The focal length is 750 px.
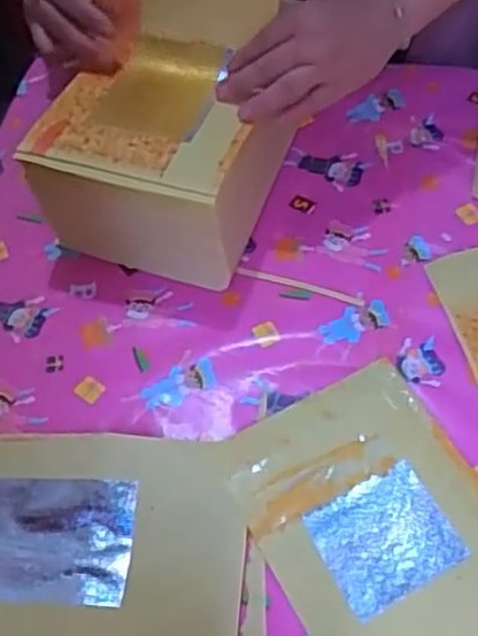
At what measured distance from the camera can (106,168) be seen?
0.569 meters

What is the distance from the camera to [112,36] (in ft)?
2.094

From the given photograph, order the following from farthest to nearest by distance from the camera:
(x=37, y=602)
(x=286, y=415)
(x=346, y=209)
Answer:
(x=346, y=209) > (x=286, y=415) > (x=37, y=602)

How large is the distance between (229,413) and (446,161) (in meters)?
0.322

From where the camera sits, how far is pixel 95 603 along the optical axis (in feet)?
1.645

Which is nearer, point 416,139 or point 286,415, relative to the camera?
point 286,415

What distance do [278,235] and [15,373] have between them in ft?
0.821

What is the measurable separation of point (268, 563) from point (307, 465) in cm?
7.7

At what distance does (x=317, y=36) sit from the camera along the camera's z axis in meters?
0.572

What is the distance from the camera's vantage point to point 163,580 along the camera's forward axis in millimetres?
511

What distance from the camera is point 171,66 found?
24.77 inches

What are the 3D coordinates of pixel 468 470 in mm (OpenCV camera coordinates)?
(168, 111, 540)

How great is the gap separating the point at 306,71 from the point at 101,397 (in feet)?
0.967

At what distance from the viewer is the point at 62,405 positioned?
59.7 centimetres

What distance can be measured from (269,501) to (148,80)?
35.1 cm

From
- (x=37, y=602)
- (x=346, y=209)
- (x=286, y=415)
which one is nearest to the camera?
(x=37, y=602)

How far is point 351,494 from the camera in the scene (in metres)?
0.534

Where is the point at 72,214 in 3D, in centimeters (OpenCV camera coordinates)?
(-13.6, -8.5, 63.3)

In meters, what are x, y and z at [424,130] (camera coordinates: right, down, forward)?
(0.176, -0.177, 0.717)

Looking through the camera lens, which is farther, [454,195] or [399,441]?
[454,195]

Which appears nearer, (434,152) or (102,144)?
(102,144)

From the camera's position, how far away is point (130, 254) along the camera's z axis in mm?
653

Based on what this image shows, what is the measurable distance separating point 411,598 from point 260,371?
0.662 ft
